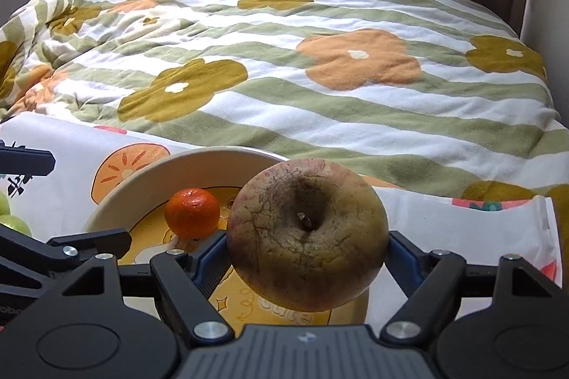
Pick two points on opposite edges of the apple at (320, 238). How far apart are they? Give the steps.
Actual size ≈ 6.0 cm
Opposite edges: (231, 210), (383, 258)
Apparent size = √((383 − 231)² + (258 − 210)²) = 159 px
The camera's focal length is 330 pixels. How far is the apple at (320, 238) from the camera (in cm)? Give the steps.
Distance = focal length × actual size ÷ apparent size = 330 × 6.0 ÷ 159 = 12.5 cm
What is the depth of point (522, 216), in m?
0.200
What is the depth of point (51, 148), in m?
0.305
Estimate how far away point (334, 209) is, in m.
0.117
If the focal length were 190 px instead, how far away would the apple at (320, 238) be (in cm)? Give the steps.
Distance = focal length × actual size ÷ apparent size = 190 × 6.0 ÷ 159 = 7.2 cm
